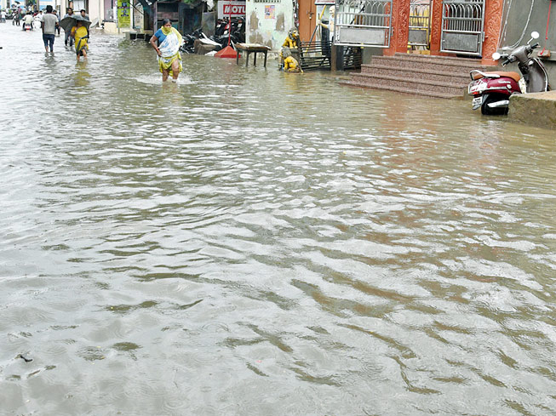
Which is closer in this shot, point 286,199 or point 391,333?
point 391,333

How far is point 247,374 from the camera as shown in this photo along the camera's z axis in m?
3.79

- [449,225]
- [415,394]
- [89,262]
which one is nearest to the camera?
[415,394]

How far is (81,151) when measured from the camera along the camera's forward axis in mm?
9321

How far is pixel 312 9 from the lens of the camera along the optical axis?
2902 centimetres

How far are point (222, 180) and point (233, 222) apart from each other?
1609 mm

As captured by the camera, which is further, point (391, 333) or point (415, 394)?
point (391, 333)

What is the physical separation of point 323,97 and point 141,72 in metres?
6.72

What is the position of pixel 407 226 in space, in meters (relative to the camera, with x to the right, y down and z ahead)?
(1.03, 0.15, 6.36)

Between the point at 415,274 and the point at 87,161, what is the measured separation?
4741mm

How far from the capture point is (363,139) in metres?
10.8

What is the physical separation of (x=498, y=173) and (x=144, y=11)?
34.5 meters

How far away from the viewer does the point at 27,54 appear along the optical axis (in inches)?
1121

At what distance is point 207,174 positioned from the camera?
26.9 ft

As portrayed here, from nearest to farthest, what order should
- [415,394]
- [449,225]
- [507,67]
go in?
[415,394]
[449,225]
[507,67]

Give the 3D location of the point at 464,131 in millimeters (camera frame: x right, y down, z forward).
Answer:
(2761, -1138, 11838)

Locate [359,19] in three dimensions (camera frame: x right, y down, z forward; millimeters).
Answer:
(2232, -5177, 21743)

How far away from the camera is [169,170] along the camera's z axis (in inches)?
330

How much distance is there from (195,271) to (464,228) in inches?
92.2

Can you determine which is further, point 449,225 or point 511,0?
point 511,0

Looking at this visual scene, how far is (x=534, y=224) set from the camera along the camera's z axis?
21.4ft

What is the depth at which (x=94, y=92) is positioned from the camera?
16039 mm

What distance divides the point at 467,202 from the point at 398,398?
153 inches
